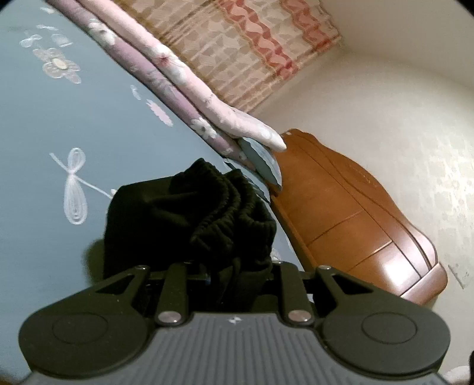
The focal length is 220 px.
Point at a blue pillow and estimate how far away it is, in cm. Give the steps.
Pixel: (260, 155)
Endpoints: (255, 167), (273, 155)
Size in pixels = sqrt((273 - 255)^2 + (167 - 155)^2) = 22 px
Actual size ≈ 13.0 cm
Depth = focal length * actual size / size in pixels = 220 * 13.0 / 22 = 130.0 cm
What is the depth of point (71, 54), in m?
0.408
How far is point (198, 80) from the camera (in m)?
0.986
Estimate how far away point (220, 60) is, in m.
2.090
